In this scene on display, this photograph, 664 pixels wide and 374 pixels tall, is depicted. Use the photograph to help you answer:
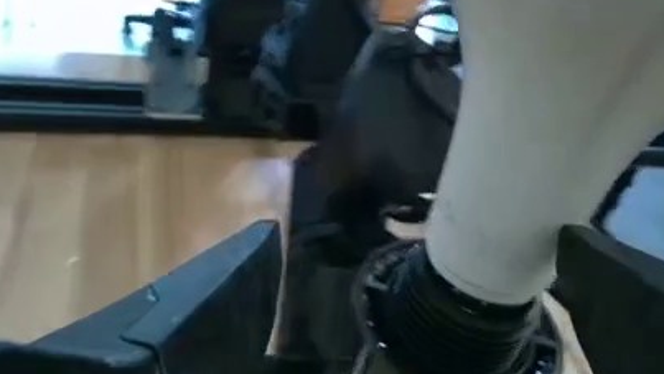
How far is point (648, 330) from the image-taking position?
7.5 cm

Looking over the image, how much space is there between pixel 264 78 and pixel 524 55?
23.4 centimetres

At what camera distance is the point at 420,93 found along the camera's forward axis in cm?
22.0

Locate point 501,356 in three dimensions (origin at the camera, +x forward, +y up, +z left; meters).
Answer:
(0.123, -0.039, -0.039)

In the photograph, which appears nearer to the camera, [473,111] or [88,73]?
[473,111]

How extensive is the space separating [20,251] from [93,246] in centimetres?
4.6

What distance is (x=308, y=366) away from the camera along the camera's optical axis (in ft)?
0.772

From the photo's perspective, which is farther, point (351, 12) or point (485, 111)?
point (351, 12)

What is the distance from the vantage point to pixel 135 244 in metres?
0.412

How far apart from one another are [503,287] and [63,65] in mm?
592

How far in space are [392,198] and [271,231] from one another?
127mm

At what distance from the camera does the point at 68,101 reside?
535 mm

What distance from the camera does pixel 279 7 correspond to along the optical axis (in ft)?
1.527

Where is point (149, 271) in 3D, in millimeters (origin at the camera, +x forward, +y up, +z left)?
(396, -60, 132)

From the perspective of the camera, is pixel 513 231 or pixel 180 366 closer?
pixel 180 366

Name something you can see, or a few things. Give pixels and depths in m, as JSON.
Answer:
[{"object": "black socket", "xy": [460, 333], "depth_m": 0.121}]

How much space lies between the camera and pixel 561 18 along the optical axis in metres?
0.084

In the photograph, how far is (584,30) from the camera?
8.3cm
